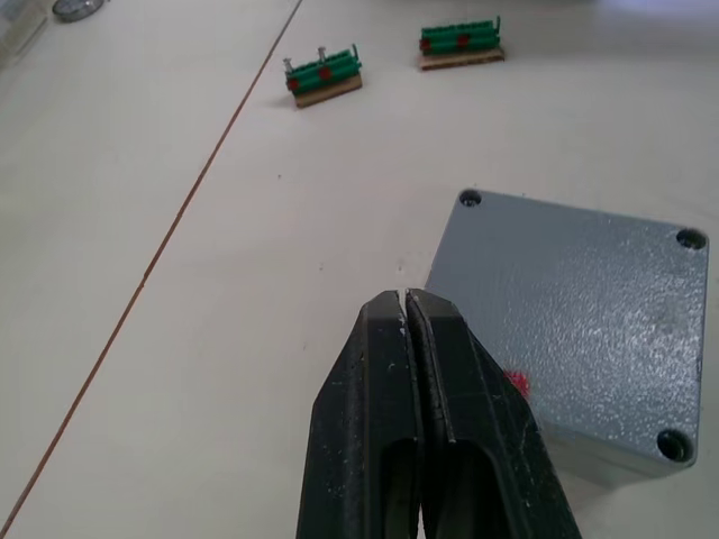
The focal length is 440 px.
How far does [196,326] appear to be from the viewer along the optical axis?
20.8 cm

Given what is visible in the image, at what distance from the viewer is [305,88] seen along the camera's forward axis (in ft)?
0.887

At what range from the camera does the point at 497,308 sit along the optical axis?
0.422ft

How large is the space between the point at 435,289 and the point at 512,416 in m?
0.075

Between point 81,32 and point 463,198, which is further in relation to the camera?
point 81,32

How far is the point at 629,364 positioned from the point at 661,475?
0.089 ft

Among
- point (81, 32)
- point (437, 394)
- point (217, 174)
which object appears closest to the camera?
point (437, 394)

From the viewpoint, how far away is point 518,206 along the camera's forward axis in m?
0.145

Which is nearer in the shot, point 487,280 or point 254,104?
point 487,280

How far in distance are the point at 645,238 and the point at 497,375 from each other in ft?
0.309

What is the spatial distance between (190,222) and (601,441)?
0.215 m

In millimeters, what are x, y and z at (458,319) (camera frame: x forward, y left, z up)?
(76, -17, -9)

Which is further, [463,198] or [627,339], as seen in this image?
[463,198]

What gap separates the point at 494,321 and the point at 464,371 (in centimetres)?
6.5

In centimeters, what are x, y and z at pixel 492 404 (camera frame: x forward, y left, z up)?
(6.2, -1.9, -1.9)

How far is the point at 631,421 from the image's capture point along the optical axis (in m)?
0.106

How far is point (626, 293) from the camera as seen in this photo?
123mm

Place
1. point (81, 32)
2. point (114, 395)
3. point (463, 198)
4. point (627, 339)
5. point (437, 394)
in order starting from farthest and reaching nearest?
point (81, 32) → point (114, 395) → point (463, 198) → point (627, 339) → point (437, 394)

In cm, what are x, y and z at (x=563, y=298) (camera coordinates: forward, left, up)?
(12.6, -5.9, -0.9)

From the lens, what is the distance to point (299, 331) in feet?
0.641

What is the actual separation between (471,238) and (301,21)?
0.868 feet

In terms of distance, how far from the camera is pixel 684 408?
0.347ft

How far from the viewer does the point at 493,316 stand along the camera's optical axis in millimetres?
128
